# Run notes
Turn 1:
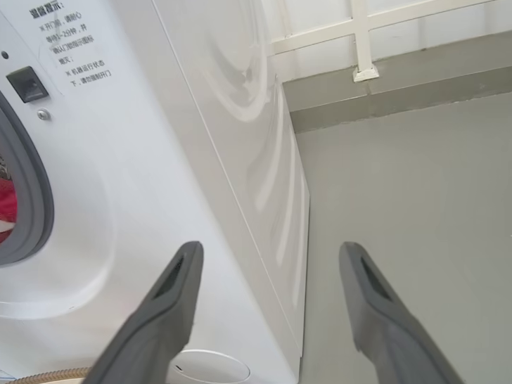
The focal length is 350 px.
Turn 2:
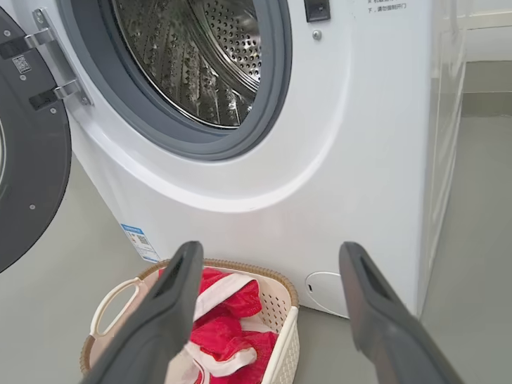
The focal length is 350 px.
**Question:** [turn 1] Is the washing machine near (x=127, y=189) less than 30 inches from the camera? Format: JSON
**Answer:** {"result": true}

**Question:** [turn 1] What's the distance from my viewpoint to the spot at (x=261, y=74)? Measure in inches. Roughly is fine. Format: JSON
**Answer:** {"result_in": 19}

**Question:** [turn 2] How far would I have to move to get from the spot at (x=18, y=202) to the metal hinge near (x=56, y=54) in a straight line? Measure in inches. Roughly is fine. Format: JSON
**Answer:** {"result_in": 9}

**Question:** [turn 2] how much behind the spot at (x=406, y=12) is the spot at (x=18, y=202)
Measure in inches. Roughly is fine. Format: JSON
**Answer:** {"result_in": 10}

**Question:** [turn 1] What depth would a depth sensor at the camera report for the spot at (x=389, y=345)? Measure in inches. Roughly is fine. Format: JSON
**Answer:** {"result_in": 3}

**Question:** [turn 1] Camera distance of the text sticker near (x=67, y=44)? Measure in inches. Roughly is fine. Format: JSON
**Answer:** {"result_in": 8}

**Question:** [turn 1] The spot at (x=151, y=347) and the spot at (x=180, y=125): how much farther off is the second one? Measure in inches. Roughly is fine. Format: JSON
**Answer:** {"result_in": 7}

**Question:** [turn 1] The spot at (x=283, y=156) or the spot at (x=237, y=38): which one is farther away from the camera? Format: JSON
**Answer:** {"result": "spot at (x=283, y=156)"}

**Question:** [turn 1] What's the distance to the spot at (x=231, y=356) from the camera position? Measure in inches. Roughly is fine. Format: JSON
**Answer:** {"result_in": 17}

